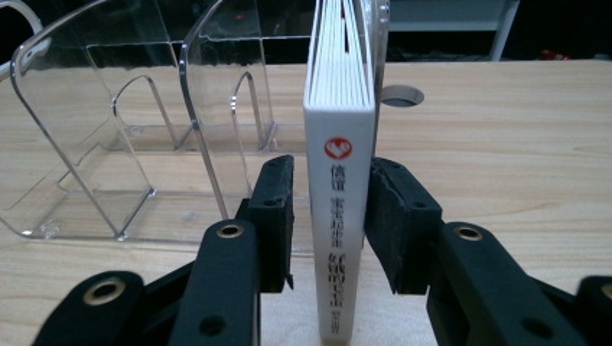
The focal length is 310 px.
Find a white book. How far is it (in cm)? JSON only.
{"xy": [338, 92], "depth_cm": 6.5}
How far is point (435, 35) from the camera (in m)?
1.667
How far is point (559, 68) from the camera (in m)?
0.353
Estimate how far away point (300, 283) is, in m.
0.182
